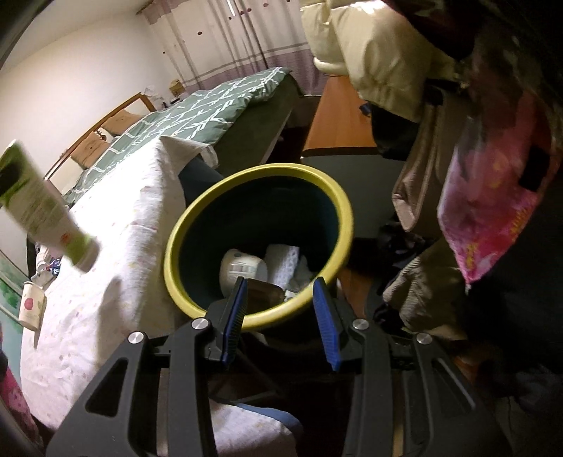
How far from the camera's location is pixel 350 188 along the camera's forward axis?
58.5cm

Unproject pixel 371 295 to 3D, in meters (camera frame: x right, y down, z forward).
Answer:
(0.310, 0.220, 0.663)

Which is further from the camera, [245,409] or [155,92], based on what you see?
[155,92]

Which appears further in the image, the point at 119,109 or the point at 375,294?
the point at 119,109

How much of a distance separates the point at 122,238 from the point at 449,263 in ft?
1.39

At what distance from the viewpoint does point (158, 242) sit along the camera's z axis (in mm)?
248

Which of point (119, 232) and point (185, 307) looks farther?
point (119, 232)

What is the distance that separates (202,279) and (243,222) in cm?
11.4

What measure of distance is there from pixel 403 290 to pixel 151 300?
40.9 cm

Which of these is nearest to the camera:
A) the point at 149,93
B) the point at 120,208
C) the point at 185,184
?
the point at 120,208

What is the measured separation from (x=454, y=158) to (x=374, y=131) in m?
0.23

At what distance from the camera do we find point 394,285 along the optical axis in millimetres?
380

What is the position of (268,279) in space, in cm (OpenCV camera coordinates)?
(-1.8, 8.2, 35.3)

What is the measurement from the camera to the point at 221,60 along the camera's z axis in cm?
223.0

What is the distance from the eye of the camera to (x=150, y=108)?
235.9cm

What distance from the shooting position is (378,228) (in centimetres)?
66.8

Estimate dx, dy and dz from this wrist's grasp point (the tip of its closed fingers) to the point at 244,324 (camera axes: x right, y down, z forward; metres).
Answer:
(-0.030, 0.042, 0.037)

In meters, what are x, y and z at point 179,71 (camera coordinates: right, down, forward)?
(-1.538, -2.436, 2.397)

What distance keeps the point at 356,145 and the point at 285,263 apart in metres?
0.36

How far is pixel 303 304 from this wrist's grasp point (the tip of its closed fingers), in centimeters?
4.8

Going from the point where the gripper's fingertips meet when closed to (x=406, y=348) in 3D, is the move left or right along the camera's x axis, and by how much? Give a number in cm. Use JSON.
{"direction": "right", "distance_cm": 4.9}

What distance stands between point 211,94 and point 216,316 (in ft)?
7.03

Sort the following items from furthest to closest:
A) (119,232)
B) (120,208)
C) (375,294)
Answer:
(375,294), (120,208), (119,232)

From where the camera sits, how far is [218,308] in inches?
3.57

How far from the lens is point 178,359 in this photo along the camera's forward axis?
56 mm

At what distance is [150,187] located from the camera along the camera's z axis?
0.29 metres

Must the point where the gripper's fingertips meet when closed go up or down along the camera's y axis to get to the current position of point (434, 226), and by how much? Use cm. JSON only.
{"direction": "up", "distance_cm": 4.0}
